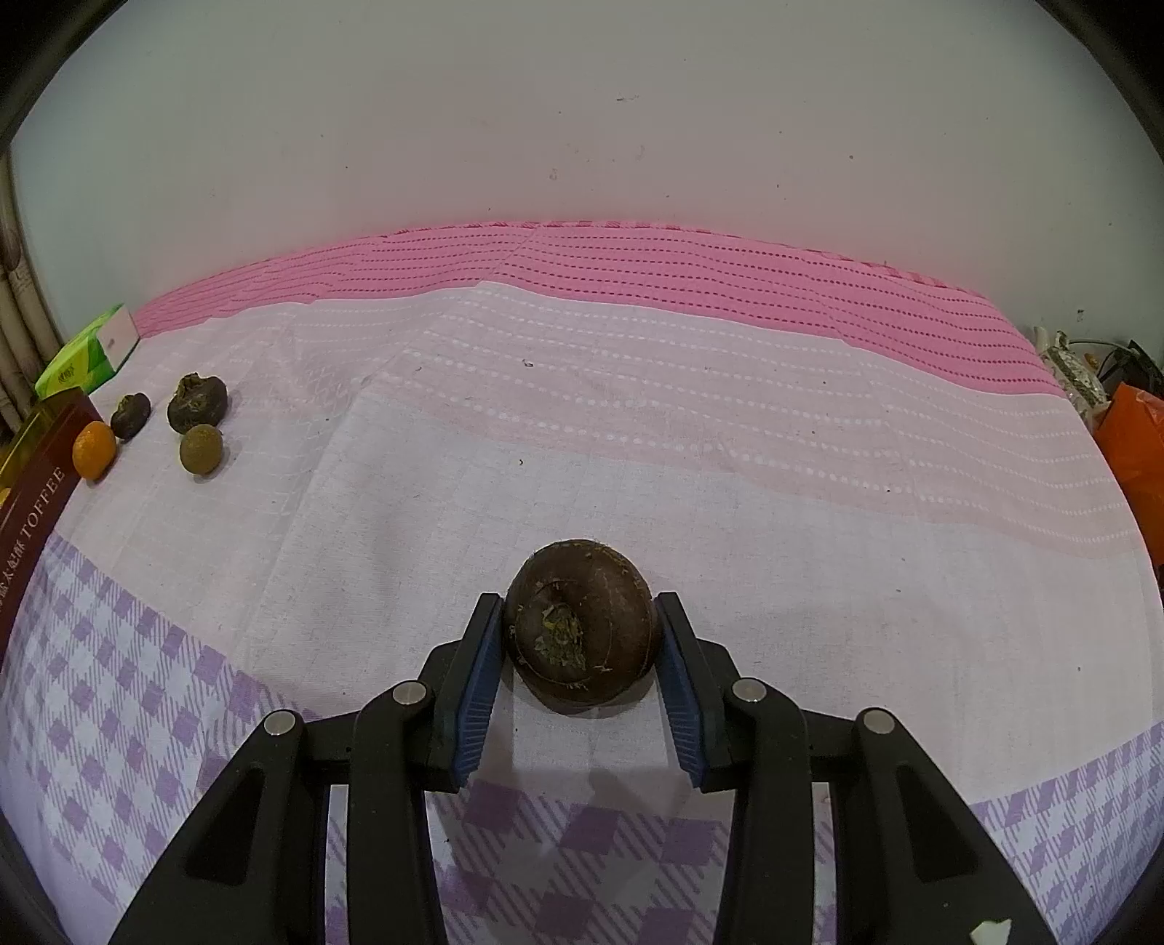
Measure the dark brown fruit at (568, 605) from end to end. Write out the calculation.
Real size ≈ 4.0 cm
Edge pixels: (535, 552), (622, 691)
Size in pixels = √((622 − 535)² + (691 − 552)²) = 164 px
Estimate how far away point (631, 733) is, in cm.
10.2
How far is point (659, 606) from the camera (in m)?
0.111
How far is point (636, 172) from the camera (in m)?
0.303
